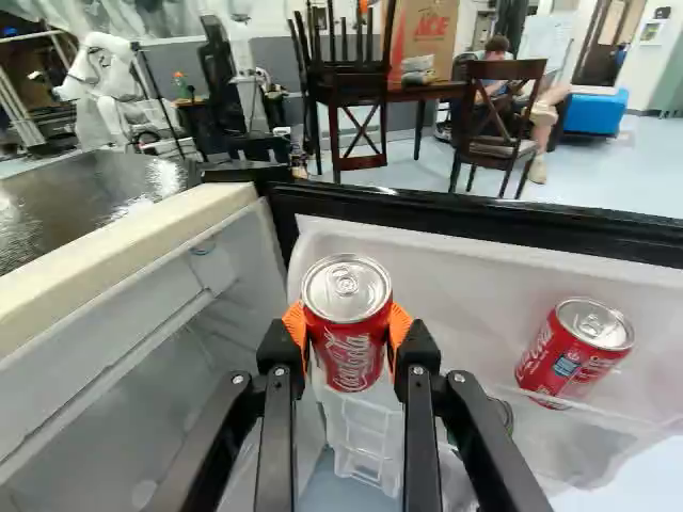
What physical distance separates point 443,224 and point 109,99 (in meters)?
2.455

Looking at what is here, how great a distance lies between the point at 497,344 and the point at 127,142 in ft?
8.404

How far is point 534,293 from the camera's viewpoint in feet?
0.732

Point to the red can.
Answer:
(347, 286)

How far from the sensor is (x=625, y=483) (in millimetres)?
626

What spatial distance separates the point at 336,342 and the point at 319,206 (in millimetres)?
152

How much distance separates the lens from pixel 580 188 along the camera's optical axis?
2193 mm

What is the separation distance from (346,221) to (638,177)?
139.48 inches

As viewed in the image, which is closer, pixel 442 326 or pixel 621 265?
pixel 621 265

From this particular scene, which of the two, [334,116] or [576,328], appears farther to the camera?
[334,116]

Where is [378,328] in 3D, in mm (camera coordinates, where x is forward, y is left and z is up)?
(157, -17, -38)

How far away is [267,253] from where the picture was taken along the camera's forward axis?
1.043 ft

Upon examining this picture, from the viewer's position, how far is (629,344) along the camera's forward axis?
0.587 feet

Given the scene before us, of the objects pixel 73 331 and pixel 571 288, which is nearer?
pixel 73 331

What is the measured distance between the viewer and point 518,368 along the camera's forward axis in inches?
10.14

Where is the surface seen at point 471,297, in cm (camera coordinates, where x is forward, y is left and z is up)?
(24.4, -11.6, -3.0)

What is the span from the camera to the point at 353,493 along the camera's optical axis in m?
0.664

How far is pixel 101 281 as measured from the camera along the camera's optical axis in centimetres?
16.6
